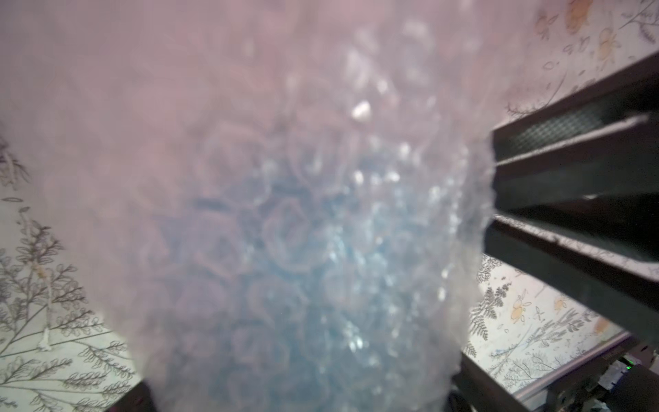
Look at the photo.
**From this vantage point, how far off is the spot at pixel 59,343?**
10.8cm

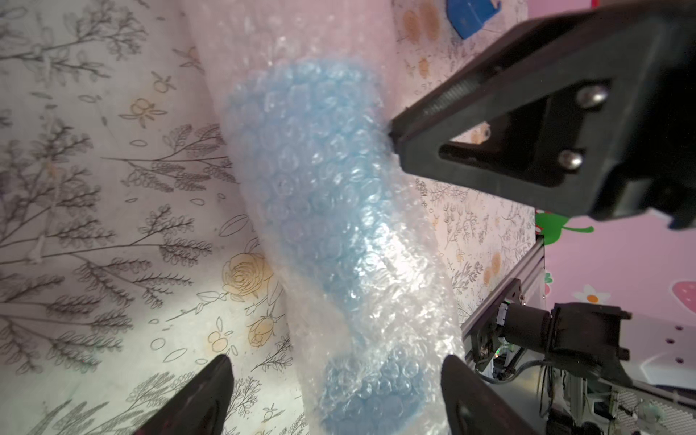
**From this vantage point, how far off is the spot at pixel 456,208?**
32.8cm

